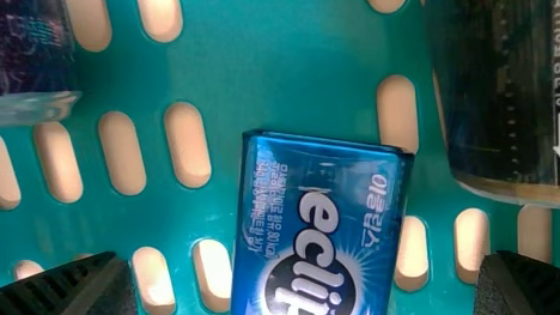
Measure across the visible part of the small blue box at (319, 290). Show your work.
True size ≈ 3.9 cm
Opposite edges: (234, 280), (388, 299)
Apparent size = √((388 - 234)² + (299 - 280)²) = 155 px
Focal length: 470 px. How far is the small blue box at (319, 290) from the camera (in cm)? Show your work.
Depth = focal length × true size / apparent size = 470 × 3.9 / 155 = 11.8 cm
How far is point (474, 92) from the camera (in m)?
0.08
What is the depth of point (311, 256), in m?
0.11
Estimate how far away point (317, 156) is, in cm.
10.7
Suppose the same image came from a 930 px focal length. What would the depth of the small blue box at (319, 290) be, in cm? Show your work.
Depth = focal length × true size / apparent size = 930 × 3.9 / 155 = 23.4 cm
